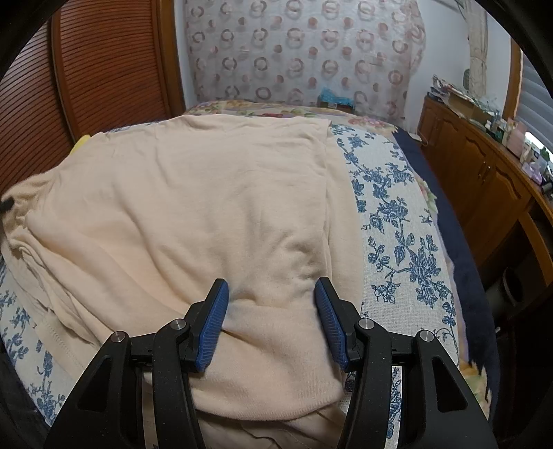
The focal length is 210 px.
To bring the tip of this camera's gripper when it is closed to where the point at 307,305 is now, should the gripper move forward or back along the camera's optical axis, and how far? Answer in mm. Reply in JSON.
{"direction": "back", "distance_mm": 22}

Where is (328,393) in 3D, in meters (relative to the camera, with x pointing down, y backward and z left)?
(0.074, -0.072, -0.026)

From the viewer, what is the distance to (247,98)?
1.848 metres

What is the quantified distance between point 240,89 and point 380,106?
1.369m

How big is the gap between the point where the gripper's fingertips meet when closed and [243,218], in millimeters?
52

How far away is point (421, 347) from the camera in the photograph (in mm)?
56

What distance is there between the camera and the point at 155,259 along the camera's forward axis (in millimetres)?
135

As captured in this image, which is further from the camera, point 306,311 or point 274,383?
point 306,311

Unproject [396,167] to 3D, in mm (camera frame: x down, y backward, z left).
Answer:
(-77, -225, -157)

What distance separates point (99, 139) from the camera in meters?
0.317

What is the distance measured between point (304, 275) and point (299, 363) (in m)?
0.052

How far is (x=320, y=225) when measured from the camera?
14.2 centimetres

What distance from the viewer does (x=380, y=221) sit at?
0.543 ft

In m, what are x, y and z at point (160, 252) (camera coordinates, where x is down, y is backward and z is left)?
(0.017, -0.137, 0.078)

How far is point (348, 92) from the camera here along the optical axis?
62.01 inches

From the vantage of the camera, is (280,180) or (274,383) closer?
(274,383)

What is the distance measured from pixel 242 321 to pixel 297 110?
1383 mm

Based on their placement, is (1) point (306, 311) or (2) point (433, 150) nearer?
(1) point (306, 311)

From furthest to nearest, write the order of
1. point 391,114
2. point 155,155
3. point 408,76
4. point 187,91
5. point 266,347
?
point 187,91 > point 391,114 > point 408,76 > point 155,155 > point 266,347

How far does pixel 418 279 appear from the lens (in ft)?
0.416

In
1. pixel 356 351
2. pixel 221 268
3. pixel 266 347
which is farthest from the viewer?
pixel 221 268

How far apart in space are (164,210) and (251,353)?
0.135 meters

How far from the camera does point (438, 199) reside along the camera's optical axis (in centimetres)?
61.4

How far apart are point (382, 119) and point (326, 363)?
2.171 meters

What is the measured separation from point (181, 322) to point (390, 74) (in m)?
2.168

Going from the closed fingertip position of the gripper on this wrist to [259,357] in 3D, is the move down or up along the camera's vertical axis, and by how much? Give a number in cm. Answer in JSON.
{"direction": "down", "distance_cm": 2.4}

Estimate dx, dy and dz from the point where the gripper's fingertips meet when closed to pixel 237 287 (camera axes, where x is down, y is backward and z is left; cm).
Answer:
(-0.3, 1.2, 2.0)
